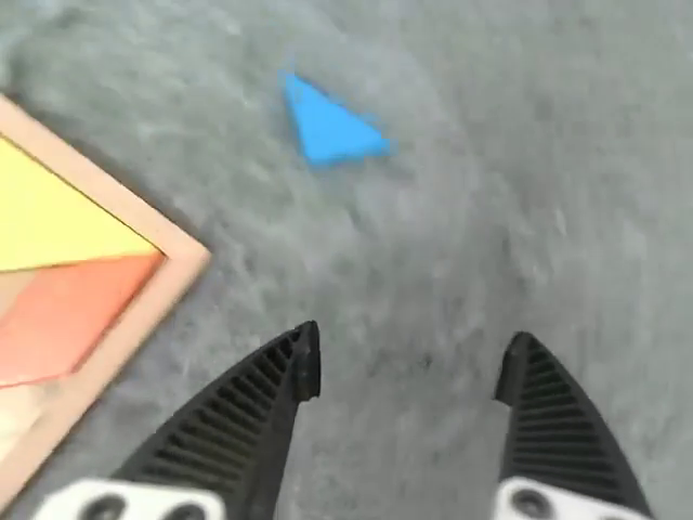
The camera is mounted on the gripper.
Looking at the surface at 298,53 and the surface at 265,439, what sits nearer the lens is the surface at 265,439.
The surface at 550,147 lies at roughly 8 inches from the camera.
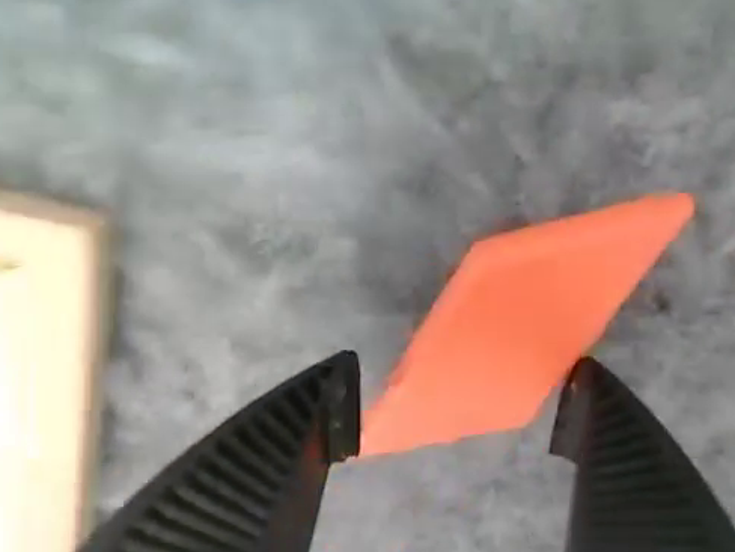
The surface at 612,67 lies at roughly 4 inches from the camera.
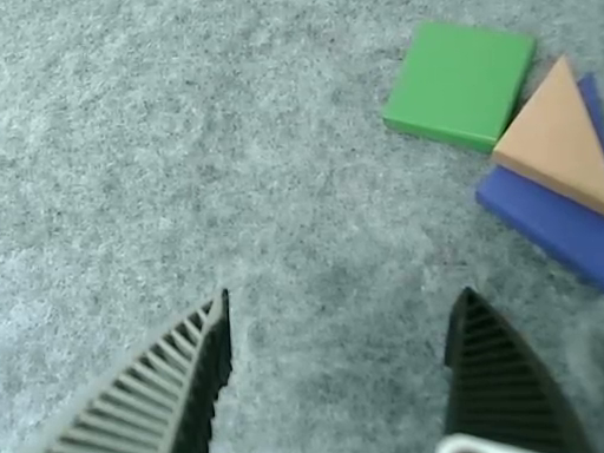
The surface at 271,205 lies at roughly 7 inches from the camera.
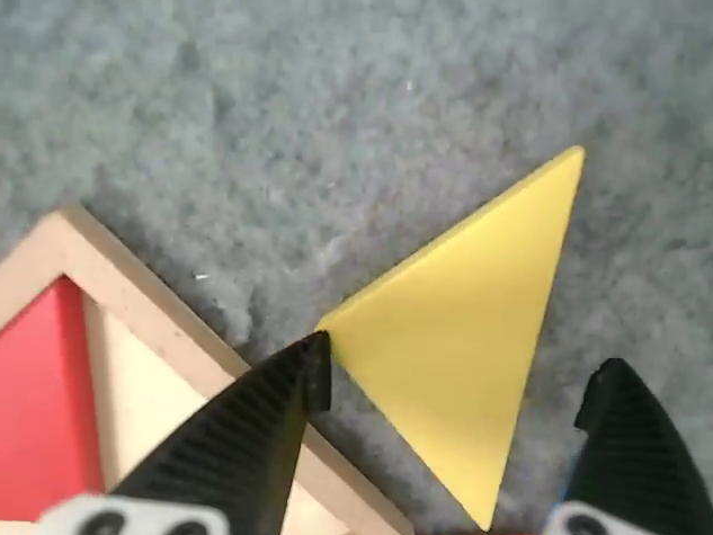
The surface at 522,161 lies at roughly 4 inches from the camera.
